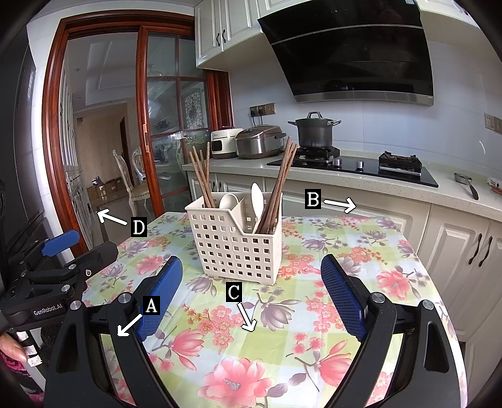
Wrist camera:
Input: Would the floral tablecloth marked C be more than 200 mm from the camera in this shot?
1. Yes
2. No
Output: 1. Yes
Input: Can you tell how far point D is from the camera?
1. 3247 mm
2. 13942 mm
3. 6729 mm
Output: 1. 3247 mm
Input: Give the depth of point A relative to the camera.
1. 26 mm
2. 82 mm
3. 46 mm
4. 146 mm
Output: 3. 46 mm
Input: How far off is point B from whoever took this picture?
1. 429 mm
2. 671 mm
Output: 2. 671 mm
